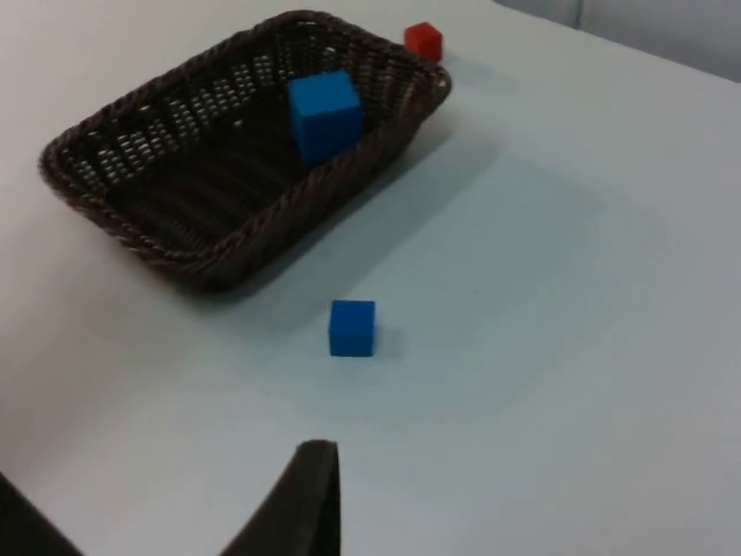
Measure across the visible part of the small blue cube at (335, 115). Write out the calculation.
Real size ≈ 6.0 cm
Endpoints: (291, 125), (362, 110)
Apparent size = √((362 - 291)² + (125 - 110)²) = 73 px
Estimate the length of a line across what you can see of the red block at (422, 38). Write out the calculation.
Real size ≈ 3.9 cm
Endpoints: (405, 30), (441, 48)
Apparent size = √((441 - 405)² + (48 - 30)²) = 40 px
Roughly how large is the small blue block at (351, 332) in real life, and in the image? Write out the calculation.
Real size ≈ 3.6 cm
Endpoints: (351, 301), (351, 356)
Apparent size = 356 - 301 = 55 px
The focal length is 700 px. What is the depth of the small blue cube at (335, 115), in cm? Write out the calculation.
Depth = focal length · real size / apparent size = 700 · 6.0 / 73 = 57.5 cm
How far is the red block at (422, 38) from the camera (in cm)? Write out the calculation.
Depth = focal length · real size / apparent size = 700 · 3.9 / 40 = 68.2 cm
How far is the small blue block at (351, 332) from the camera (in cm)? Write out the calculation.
Depth = focal length · real size / apparent size = 700 · 3.6 / 55 = 45.8 cm
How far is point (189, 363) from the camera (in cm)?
47.3
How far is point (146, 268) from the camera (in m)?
0.532
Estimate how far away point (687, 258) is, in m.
0.527
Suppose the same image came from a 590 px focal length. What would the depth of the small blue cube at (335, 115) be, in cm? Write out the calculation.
Depth = focal length · real size / apparent size = 590 · 6.0 / 73 = 48.5 cm
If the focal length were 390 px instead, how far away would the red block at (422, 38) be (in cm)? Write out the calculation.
Depth = focal length · real size / apparent size = 390 · 3.9 / 40 = 38.0 cm
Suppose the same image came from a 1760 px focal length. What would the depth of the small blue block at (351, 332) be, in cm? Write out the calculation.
Depth = focal length · real size / apparent size = 1760 · 3.6 / 55 = 115.2 cm
